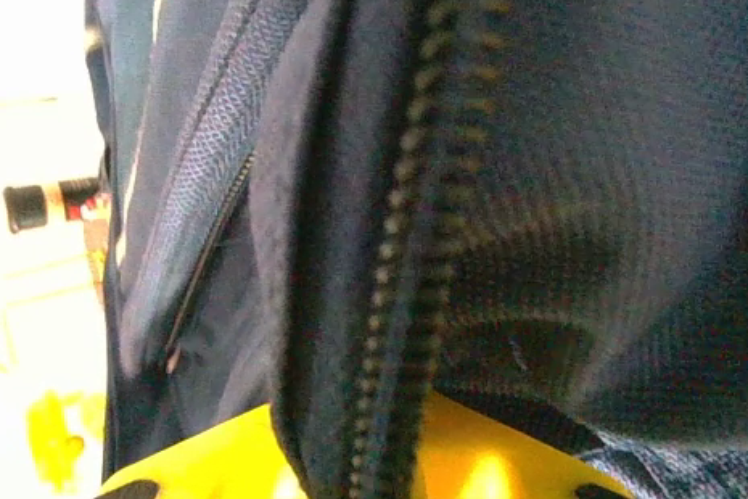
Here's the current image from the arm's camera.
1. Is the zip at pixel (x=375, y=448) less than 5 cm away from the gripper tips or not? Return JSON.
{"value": true}
